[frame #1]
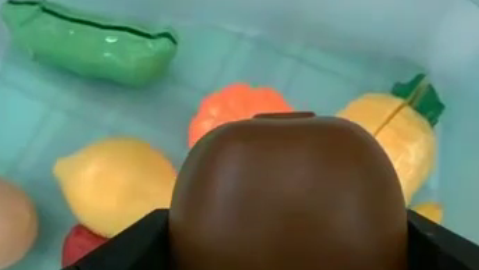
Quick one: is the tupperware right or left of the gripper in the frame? Right
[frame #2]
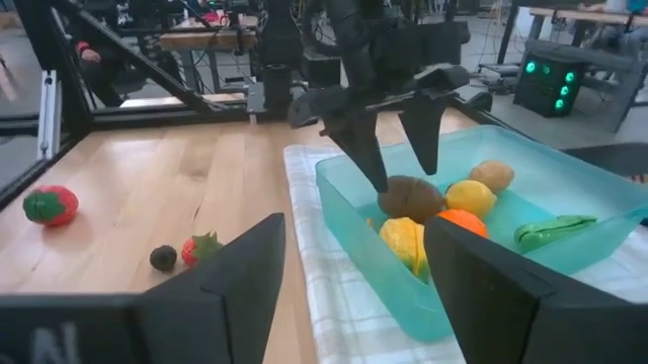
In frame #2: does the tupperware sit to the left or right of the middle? Right
